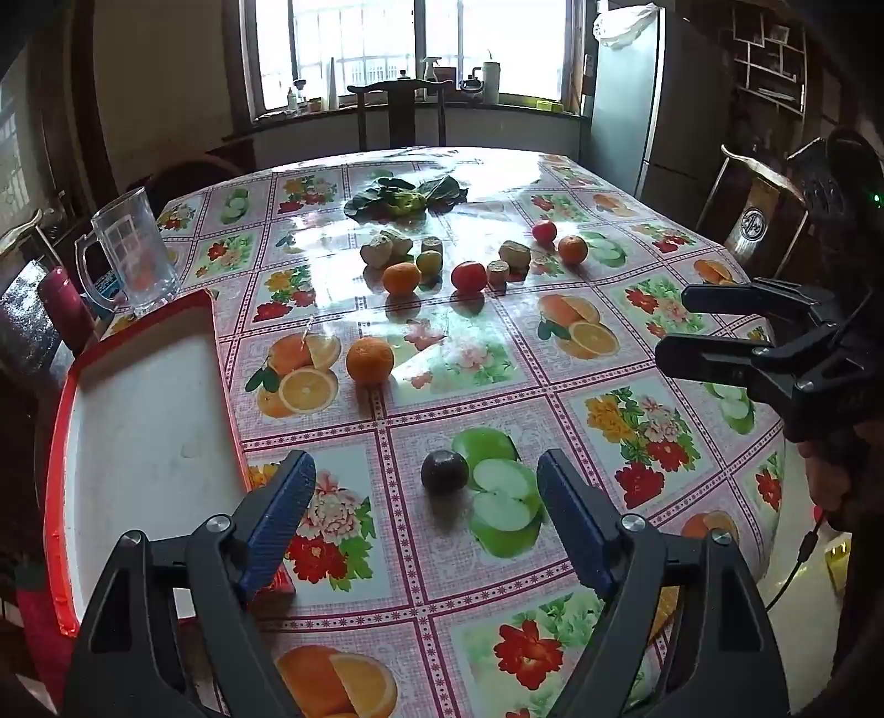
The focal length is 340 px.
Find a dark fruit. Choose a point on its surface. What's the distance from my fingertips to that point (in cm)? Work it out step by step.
Where the fingertips would meet: at (424, 451), depth: about 13.1 cm
Dark fruit: at (445, 471), depth: about 18.5 cm
Ahead = object depth - fingertip depth = 18.5 - 13.1 = 5.4 cm
Right of the fingertips: about 1.2 cm
Down from the fingertips: about 2.7 cm
Distance = sqrt(ahead^2 + right^2 + down^2) = sqrt(5.4^2 + 1.2^2 + 2.7^2) = 6.2 cm
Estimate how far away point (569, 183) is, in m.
0.520
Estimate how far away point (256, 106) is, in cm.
119.0
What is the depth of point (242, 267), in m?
0.378
